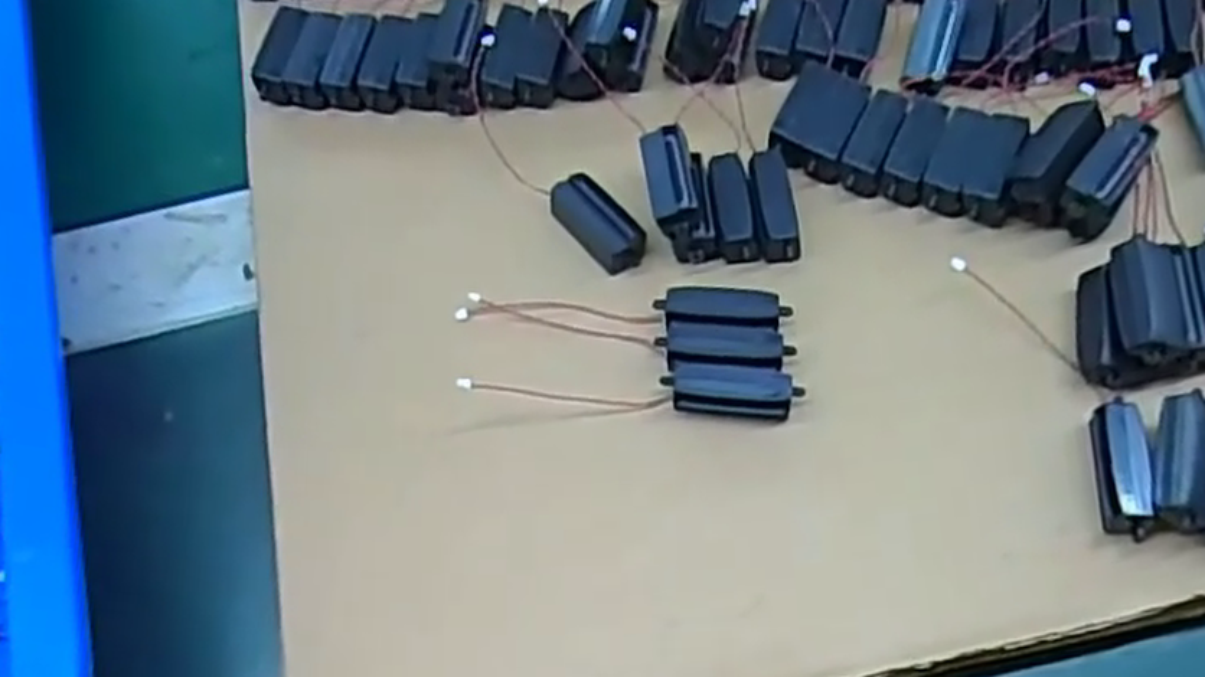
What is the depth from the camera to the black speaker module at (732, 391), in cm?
25.5
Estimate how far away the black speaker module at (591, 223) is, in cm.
28.3
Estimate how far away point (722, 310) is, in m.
0.260
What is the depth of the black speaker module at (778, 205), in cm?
27.8
